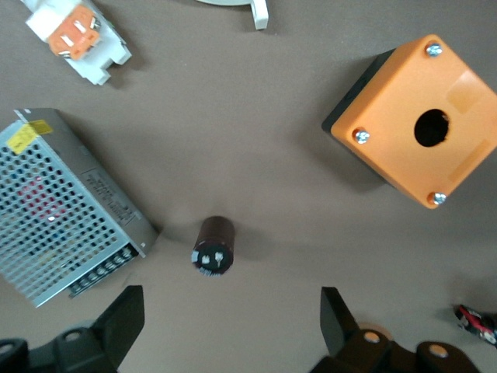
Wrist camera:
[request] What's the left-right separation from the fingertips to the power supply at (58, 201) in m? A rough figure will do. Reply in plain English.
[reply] Measured left/right from the fingertips, the power supply at (58, 201) sits 0.12 m to the left.
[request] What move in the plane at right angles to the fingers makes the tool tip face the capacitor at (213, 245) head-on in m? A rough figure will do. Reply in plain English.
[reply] Relative to where the gripper currently aims, the capacitor at (213, 245) lies 0.02 m to the left and 0.02 m up.
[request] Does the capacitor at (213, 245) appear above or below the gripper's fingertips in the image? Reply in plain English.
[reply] The capacitor at (213, 245) appears above the gripper's fingertips in the image.
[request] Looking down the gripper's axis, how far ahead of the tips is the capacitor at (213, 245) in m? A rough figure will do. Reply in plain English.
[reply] The forward offset of the capacitor at (213, 245) from the gripper's fingertips along the gripper's axis is 0.05 m.
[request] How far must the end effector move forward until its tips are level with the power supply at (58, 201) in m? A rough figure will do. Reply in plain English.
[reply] For the fingertips to be even with the power supply at (58, 201), the arm must advance 0.05 m.
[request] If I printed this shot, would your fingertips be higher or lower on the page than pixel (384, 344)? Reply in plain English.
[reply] The fingertips are higher in the shot.
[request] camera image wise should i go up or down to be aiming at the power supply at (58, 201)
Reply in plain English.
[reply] To line up on the power supply at (58, 201), the camera view shows the gripper should go up.
